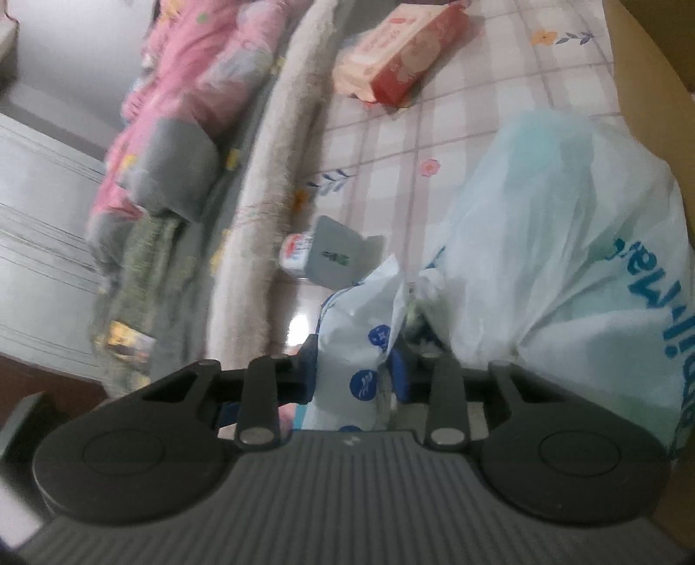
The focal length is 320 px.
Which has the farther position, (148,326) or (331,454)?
(148,326)

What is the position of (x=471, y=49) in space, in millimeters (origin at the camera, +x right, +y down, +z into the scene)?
(156, -296, 330)

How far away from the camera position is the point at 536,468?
4.5cm

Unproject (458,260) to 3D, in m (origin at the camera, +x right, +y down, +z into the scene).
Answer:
(0.054, -0.007, 0.160)

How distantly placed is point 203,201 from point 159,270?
0.620ft

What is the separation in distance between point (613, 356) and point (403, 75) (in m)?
0.378

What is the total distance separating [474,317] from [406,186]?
0.211 m

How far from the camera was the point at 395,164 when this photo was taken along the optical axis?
0.337m

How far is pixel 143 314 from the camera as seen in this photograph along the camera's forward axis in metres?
0.585

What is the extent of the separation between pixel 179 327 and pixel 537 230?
0.511 m

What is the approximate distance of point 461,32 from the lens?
0.351 meters

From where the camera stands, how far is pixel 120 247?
2.529 feet

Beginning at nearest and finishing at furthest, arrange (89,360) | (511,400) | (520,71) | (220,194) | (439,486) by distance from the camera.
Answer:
1. (439,486)
2. (511,400)
3. (520,71)
4. (220,194)
5. (89,360)

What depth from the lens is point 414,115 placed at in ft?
1.133

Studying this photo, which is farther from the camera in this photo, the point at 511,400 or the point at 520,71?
the point at 520,71

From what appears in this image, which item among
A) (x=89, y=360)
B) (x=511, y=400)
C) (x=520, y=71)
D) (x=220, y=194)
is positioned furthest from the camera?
(x=89, y=360)

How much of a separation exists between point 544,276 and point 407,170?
9.16 inches

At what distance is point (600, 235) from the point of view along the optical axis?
0.112 metres

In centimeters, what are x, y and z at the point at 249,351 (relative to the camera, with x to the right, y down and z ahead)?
(-11.8, 8.8, 34.8)

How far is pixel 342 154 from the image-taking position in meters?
0.394

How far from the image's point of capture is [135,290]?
0.602 metres

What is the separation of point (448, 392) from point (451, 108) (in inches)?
13.18

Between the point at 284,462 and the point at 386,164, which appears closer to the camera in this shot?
the point at 284,462
